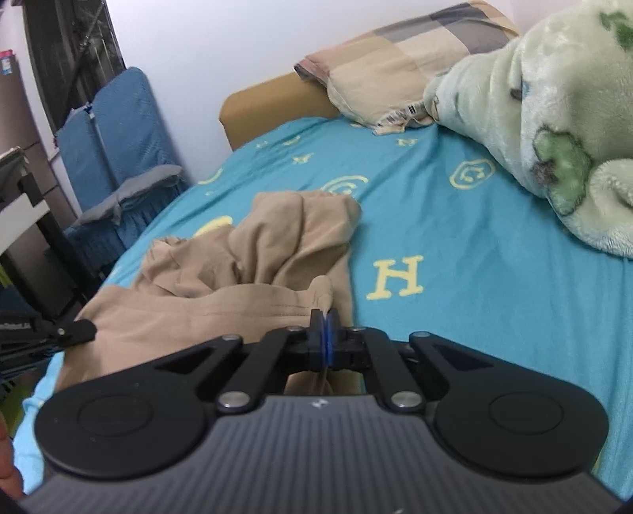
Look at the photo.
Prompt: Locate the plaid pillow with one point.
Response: (396, 67)

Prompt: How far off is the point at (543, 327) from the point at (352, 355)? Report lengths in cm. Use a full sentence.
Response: The estimated distance from the point at (543, 327) to the point at (352, 355) is 15.1 centimetres.

